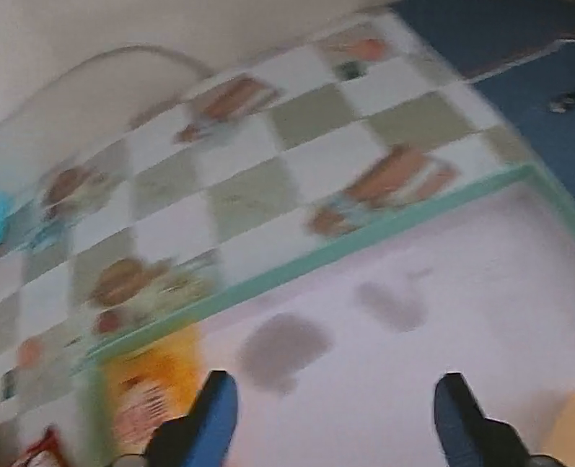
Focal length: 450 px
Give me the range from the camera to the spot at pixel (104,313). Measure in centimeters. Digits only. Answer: 30
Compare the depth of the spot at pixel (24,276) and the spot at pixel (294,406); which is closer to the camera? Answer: spot at pixel (294,406)
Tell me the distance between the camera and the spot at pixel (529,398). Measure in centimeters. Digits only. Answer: 18
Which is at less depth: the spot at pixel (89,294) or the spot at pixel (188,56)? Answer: spot at pixel (89,294)
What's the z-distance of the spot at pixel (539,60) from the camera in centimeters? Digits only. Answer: 32
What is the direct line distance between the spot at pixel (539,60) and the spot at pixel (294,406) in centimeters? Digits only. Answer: 34
